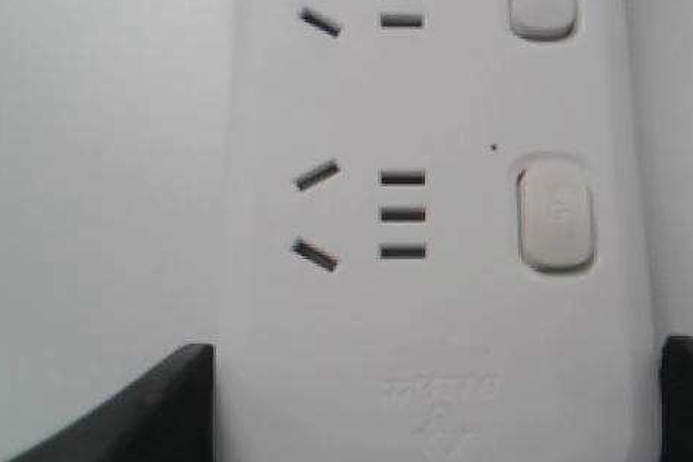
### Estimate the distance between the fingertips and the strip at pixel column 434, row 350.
About 2.2 centimeters straight-line.

